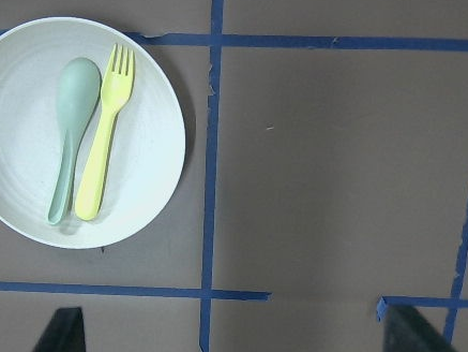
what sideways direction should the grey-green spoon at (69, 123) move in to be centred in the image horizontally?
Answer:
Right.
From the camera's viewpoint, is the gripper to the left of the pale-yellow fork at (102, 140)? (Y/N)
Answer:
N.
